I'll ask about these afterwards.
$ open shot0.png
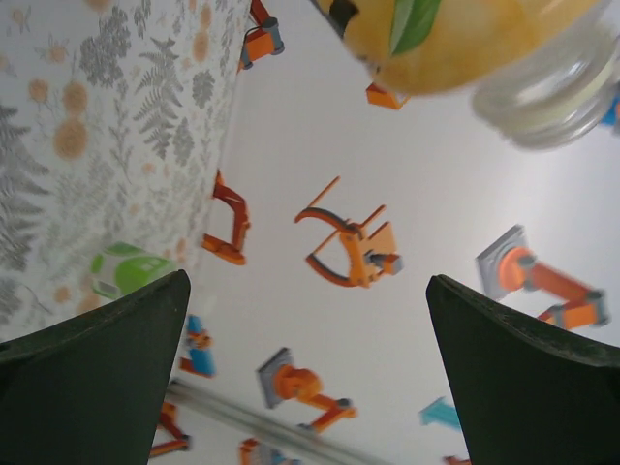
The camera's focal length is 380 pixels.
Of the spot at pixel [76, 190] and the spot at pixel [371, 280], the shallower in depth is the spot at pixel [76, 190].
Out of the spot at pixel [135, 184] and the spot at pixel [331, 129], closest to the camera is the spot at pixel [135, 184].
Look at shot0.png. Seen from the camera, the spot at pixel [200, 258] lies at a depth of 30.2 in.
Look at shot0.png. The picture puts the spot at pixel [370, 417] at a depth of 30.1 in.
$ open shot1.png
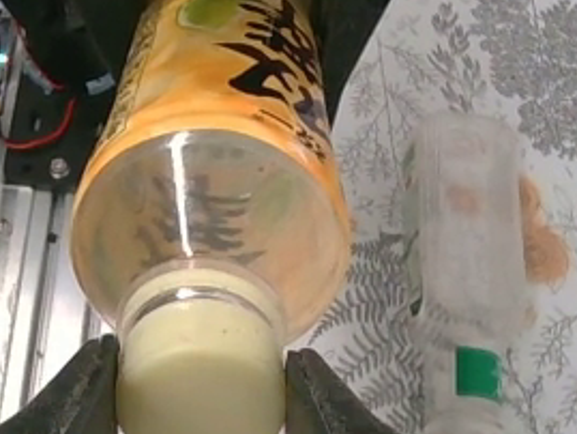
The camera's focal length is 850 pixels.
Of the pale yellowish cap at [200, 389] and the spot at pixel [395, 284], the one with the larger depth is the spot at pixel [395, 284].
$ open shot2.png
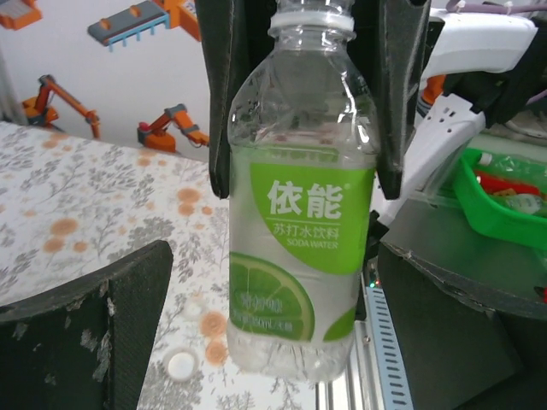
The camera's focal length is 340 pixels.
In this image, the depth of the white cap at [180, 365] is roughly 16.7 in.
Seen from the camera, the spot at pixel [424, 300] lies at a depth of 4.1 in.
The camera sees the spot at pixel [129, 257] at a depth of 4.6 in.
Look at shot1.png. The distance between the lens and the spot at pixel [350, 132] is 22.7 in.
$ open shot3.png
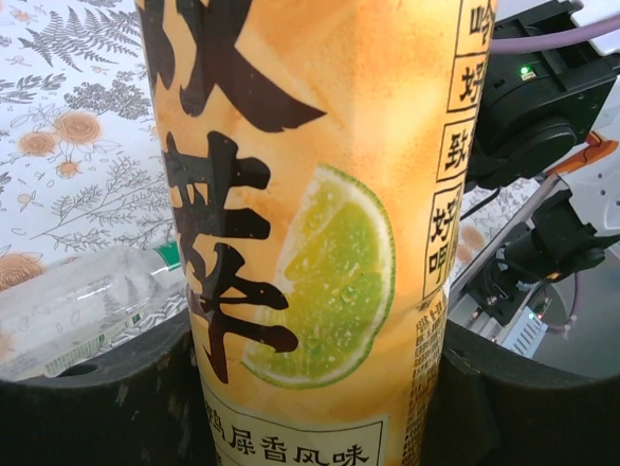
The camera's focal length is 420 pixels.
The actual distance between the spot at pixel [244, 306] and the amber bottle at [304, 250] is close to 0.6 in.
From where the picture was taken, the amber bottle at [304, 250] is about 2.4 in away.
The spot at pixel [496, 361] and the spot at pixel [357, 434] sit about 1.2 in from each other.
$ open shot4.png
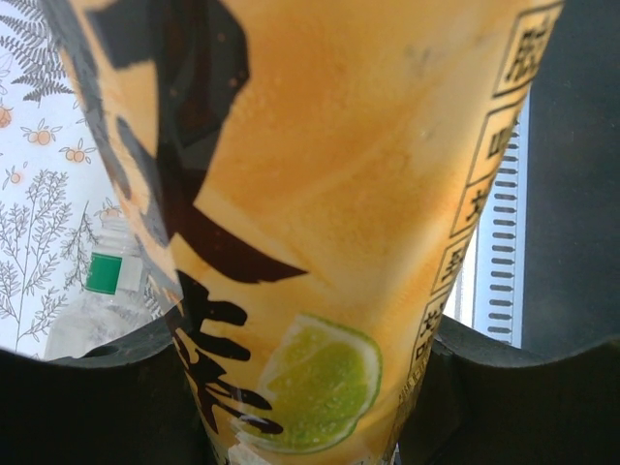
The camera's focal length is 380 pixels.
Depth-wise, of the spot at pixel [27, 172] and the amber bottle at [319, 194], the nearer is the amber bottle at [319, 194].
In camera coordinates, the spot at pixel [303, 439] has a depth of 3.0 in.
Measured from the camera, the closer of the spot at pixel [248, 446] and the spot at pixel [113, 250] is the spot at pixel [248, 446].
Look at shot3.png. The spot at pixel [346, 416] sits 2.9 in from the camera.
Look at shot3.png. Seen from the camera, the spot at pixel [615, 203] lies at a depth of 16.3 in.
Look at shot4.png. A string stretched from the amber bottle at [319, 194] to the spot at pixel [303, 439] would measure 2.2 in.
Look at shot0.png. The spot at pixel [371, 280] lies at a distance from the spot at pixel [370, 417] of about 11.3 in.
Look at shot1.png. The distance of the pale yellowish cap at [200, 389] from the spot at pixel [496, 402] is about 13.5 in.
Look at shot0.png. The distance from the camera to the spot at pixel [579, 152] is 24.0 in.
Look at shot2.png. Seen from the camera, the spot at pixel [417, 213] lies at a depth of 29.7 in.
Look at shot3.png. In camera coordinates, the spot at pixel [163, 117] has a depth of 2.6 in.
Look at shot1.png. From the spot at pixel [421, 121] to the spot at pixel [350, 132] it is 2.3 in.
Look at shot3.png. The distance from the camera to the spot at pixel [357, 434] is 2.9 in.
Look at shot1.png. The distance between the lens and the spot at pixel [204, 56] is 7.6 in.
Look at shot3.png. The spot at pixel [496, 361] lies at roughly 3.2 in from the camera.
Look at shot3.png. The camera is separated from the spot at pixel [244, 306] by 2.6 in.
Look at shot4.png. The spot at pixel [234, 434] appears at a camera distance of 3.3 in.
